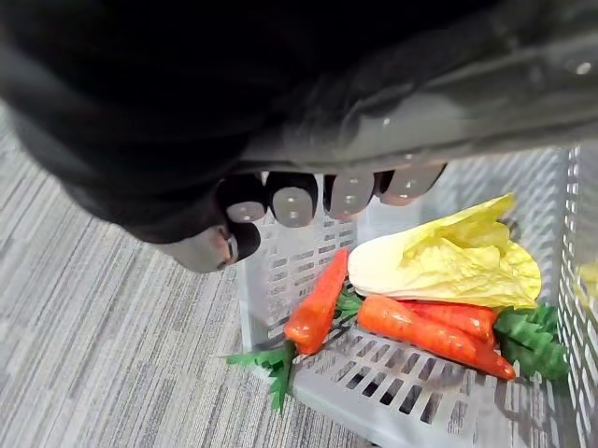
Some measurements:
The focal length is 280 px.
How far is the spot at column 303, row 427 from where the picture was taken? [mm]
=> About 598 millimetres.
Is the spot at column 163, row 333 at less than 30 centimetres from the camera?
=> Nope.
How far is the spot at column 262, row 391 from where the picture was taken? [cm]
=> About 64.3 centimetres.
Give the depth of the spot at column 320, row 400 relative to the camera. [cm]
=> About 20.9 centimetres.
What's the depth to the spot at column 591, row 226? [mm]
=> About 197 millimetres.
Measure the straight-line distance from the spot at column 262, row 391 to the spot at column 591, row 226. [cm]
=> About 64.0 centimetres.
